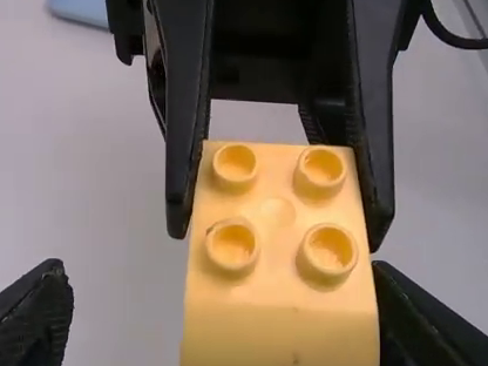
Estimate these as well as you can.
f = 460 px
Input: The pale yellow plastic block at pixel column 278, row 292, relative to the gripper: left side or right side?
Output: right
